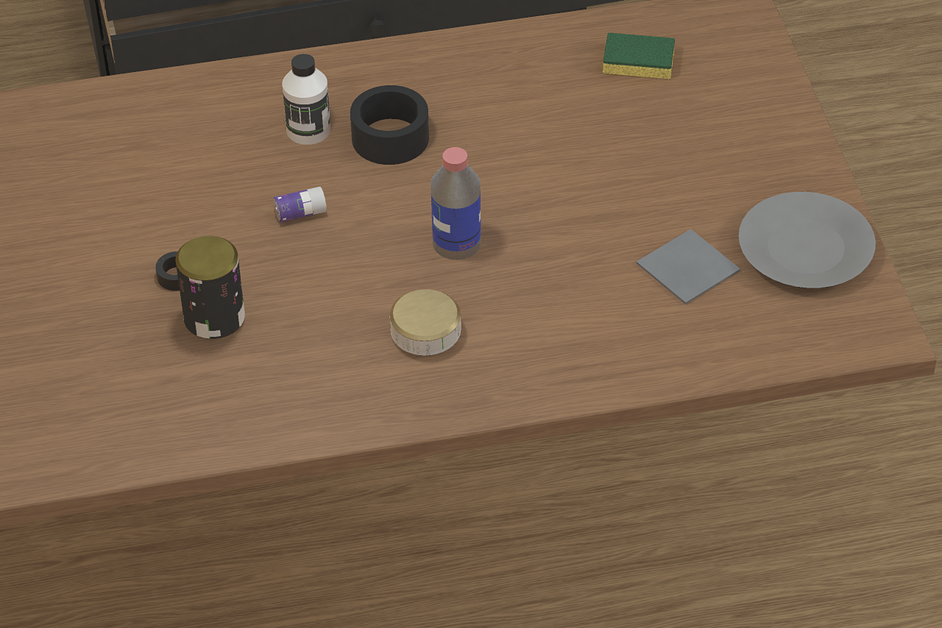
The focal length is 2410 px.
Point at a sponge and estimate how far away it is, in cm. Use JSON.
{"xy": [639, 55], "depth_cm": 322.0}
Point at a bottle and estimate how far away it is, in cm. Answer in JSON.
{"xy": [455, 207], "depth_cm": 292.8}
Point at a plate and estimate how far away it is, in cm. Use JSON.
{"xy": [806, 240], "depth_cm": 300.7}
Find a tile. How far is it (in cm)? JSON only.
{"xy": [688, 266], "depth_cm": 297.7}
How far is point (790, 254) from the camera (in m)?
2.989
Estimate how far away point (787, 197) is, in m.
3.043
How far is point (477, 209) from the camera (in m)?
2.953
